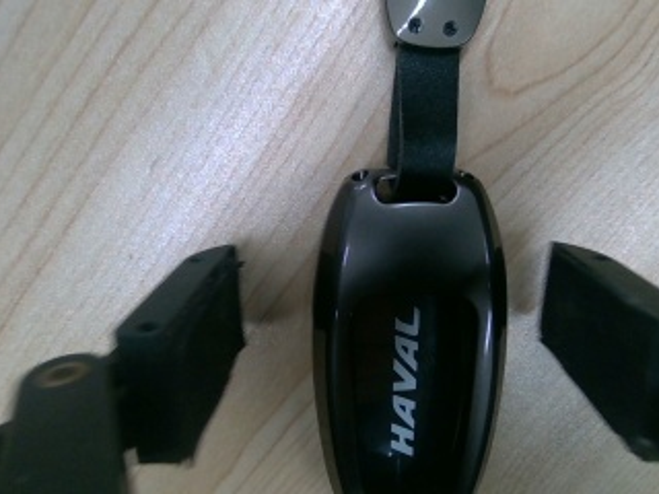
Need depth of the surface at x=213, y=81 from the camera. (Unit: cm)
The range from the camera to the surface at x=213, y=81 is 9.8 cm.

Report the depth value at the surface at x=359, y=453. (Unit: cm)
The depth of the surface at x=359, y=453 is 8.8 cm.

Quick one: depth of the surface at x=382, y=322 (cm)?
From where the picture was taken, the surface at x=382, y=322 is about 8.4 cm away.

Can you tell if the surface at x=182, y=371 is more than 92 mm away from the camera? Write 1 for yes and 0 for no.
0

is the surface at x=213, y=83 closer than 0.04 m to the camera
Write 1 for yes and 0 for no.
0

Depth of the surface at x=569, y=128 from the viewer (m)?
Seen from the camera, the surface at x=569, y=128 lies at a depth of 0.097 m.

